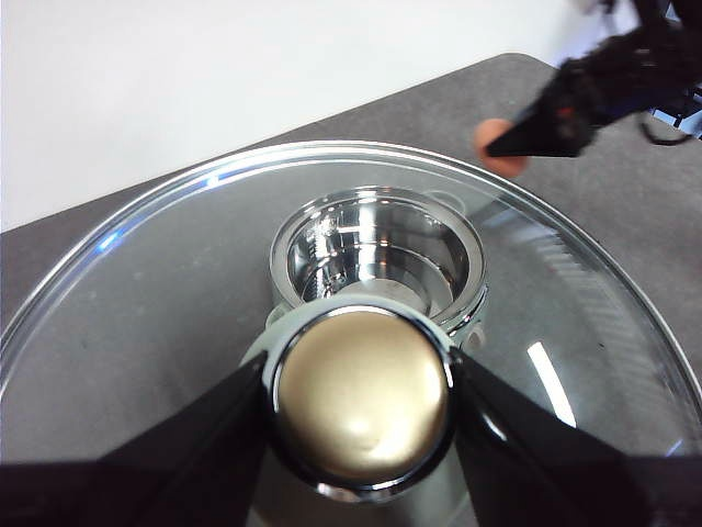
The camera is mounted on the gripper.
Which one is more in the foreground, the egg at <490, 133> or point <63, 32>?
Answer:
The egg at <490, 133>
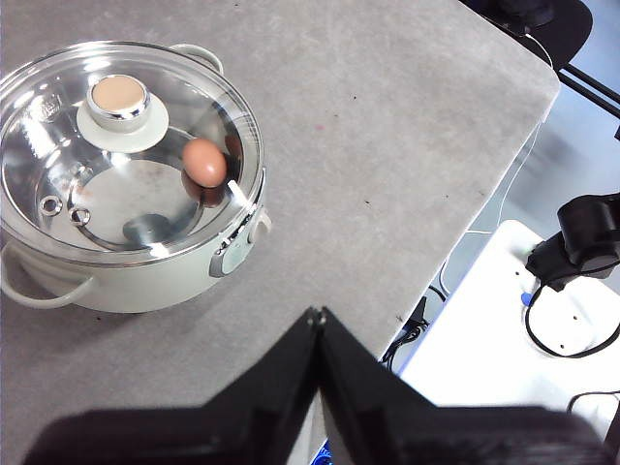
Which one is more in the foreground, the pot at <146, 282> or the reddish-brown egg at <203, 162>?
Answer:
The pot
